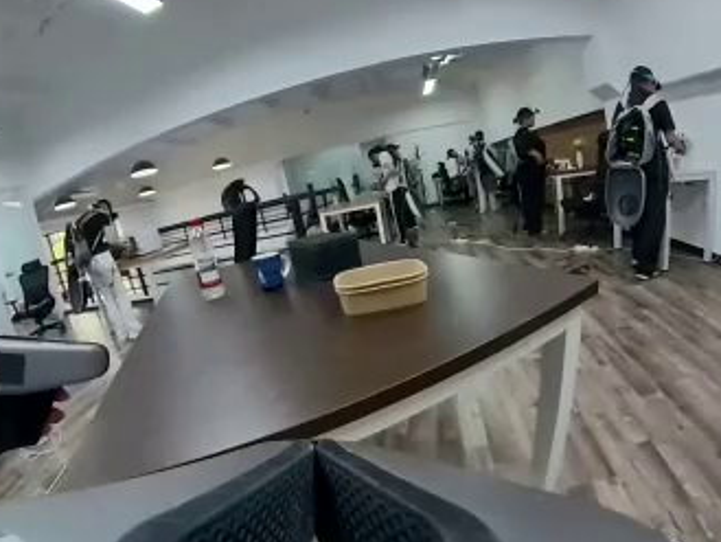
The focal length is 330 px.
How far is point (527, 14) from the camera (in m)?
2.607
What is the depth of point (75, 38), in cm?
292.2
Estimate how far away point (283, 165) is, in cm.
533.5
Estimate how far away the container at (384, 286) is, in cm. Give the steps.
True size: about 15.9 cm
Edges: (338, 295), (426, 277)
Size in the image = sqrt((426 - 338)^2 + (295 - 277)^2) = 90 px
Depth = focal length * true size / size in the image = 330 * 15.9 / 90 = 58.3 cm
